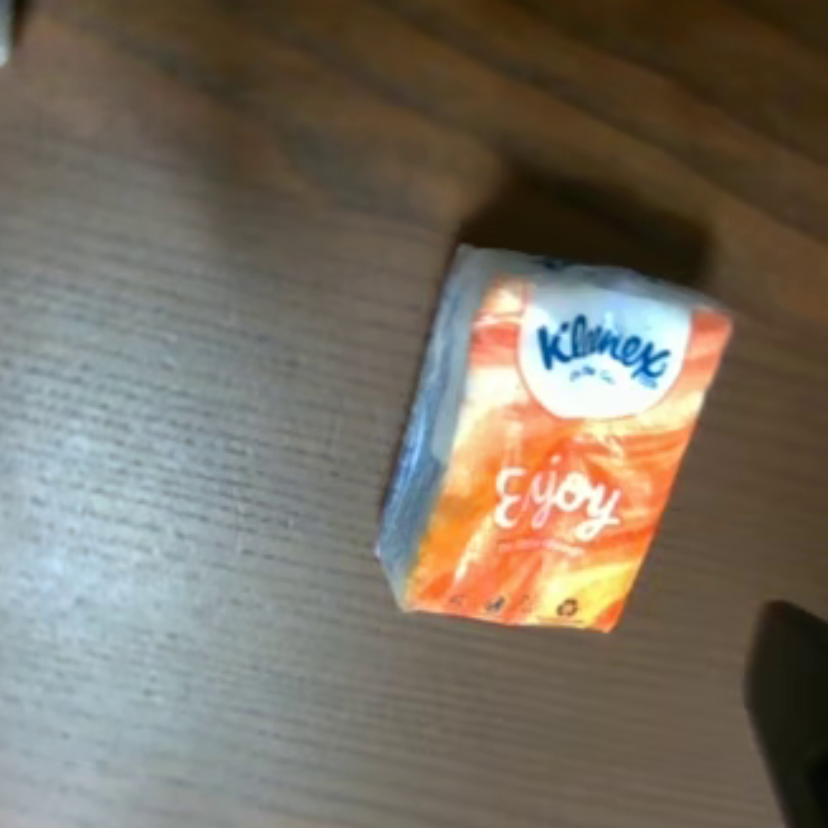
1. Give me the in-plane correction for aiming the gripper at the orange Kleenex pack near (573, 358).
Right by 1.8 inches, up by 0.6 inches
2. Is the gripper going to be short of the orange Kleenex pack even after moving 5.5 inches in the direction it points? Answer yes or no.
No
